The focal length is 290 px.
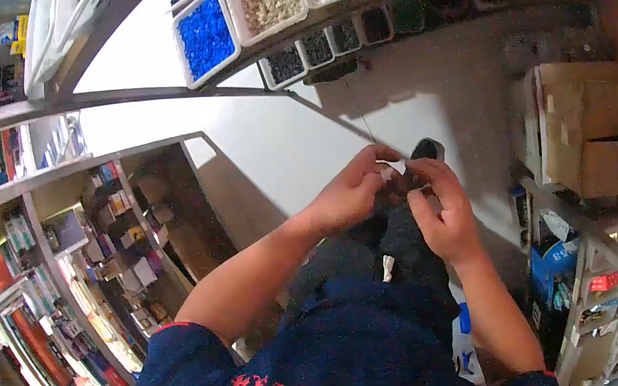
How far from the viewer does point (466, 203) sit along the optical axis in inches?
13.12

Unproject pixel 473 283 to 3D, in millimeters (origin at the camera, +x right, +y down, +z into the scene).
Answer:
(219, 127, 331)

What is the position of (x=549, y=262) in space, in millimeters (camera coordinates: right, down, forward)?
(932, 293, 817)

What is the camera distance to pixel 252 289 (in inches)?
13.86

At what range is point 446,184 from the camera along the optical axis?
0.339m

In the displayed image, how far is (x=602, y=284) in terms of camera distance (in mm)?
438

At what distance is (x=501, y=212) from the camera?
3.803 feet

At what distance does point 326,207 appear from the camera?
362 millimetres

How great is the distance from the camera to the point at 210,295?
34.7 centimetres

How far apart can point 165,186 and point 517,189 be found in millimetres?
1783

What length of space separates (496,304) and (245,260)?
0.352 metres

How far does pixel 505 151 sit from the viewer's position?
990 mm

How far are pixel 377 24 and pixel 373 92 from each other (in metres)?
0.380

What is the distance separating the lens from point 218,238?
1492mm

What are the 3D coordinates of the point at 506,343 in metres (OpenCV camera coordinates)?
(0.261, 0.215, 0.287)
